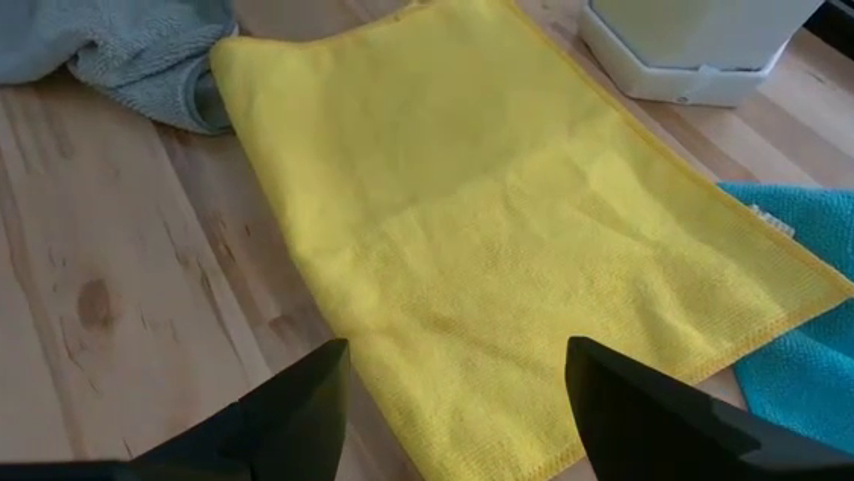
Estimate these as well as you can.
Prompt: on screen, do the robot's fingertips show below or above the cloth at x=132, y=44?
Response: Below

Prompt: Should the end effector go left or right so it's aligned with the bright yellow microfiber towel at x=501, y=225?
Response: Right

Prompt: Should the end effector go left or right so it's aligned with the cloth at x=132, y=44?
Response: Left

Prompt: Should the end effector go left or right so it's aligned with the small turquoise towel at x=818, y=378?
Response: Right

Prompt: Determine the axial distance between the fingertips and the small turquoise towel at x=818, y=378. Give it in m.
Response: Approximately 0.094 m

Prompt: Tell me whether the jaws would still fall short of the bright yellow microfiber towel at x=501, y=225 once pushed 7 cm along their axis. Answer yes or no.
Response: Yes

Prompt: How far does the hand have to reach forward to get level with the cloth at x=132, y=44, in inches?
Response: Approximately 9.6 in

